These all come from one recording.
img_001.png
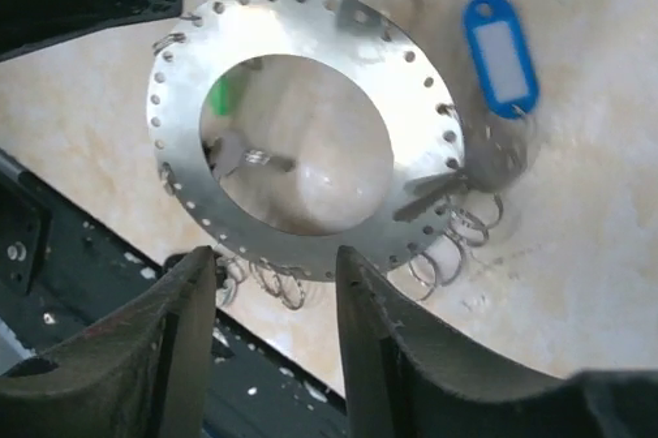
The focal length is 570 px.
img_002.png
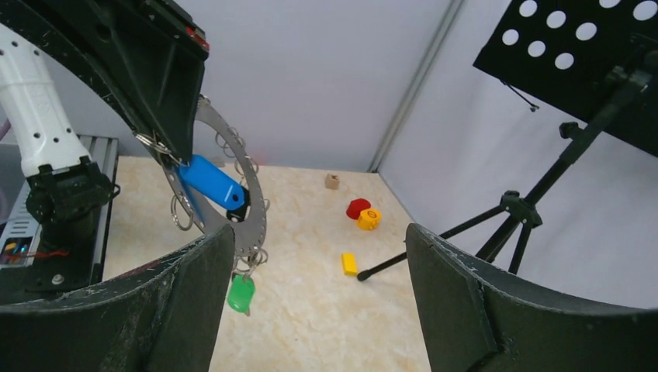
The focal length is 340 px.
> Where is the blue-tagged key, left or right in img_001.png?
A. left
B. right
B
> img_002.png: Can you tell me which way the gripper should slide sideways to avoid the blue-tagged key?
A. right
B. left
A
